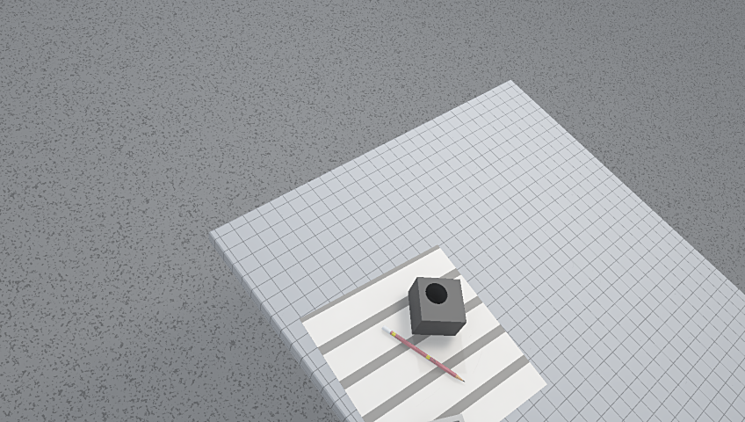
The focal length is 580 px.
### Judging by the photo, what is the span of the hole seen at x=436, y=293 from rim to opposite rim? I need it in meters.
roughly 0.035 m

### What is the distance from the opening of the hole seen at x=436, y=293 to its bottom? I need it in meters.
roughly 0.046 m

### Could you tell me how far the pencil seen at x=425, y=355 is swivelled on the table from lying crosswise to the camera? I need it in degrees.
roughly 31°

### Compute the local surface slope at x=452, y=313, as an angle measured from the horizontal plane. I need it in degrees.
roughly 0°

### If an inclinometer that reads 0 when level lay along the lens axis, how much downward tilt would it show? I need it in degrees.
roughly 54°

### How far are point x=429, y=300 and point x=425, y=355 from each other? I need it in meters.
roughly 0.083 m

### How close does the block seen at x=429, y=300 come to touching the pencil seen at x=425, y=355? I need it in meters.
roughly 0.015 m

